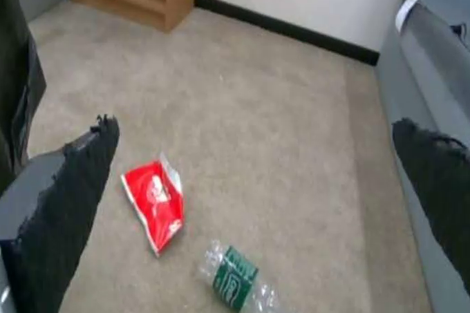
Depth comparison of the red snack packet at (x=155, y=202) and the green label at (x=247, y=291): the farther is the red snack packet.
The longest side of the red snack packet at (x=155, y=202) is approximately 14.6 centimetres.
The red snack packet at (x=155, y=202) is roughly 8.7 centimetres across.
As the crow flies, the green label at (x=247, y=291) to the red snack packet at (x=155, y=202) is 21.1 centimetres.
